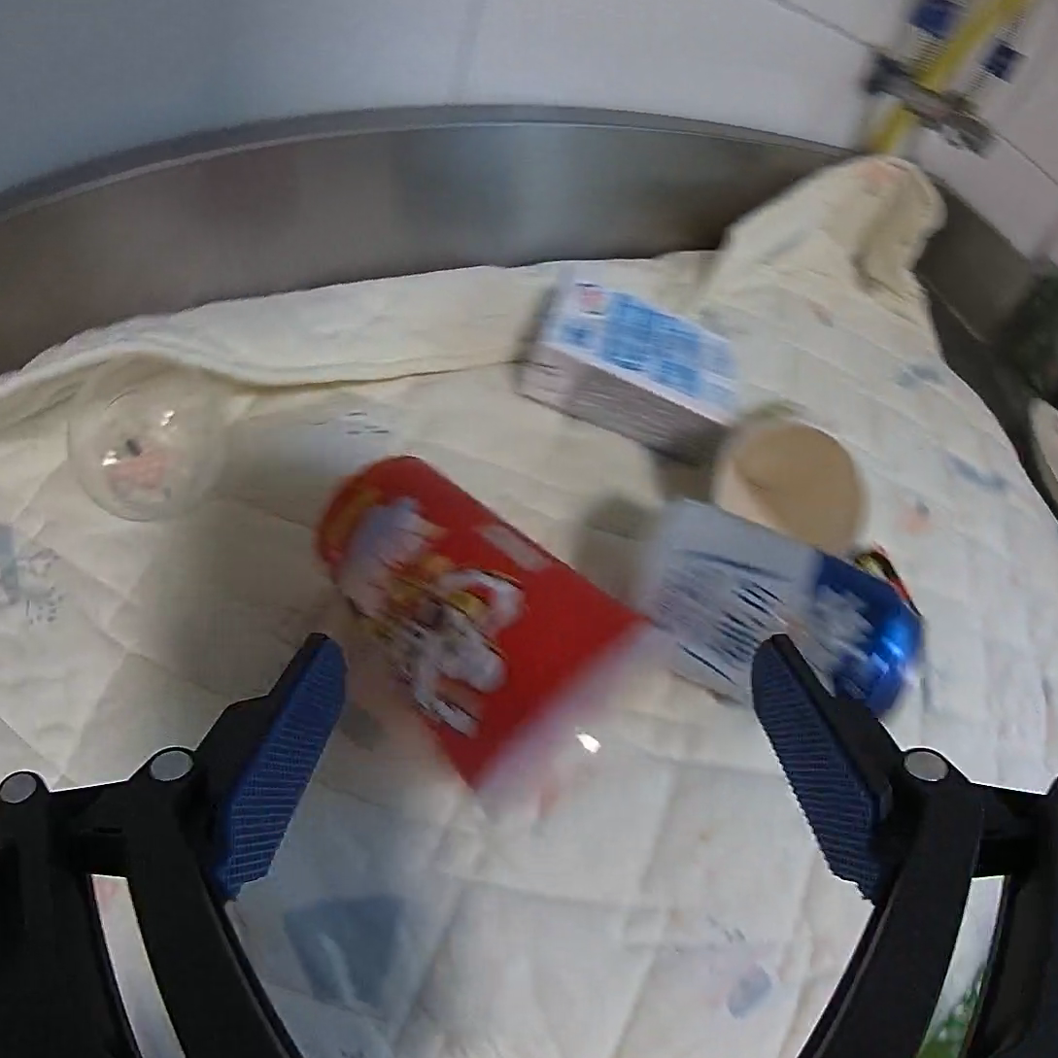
The estimated depth of the red printed cup located at <462, 598> from the camera is 0.167 m.
The overall length of the blue-white carton located at <632, 360> works out to 0.108 m.
The cream quilted cloth located at <254, 632> and the blue can located at <875, 632> sit about 0.226 m from each other.
The blue can located at <875, 632> lies at roughly 0.181 m from the camera.
The vector from the red printed cup located at <462, 598> to the paper cup located at <793, 482> has a length of 0.155 m.
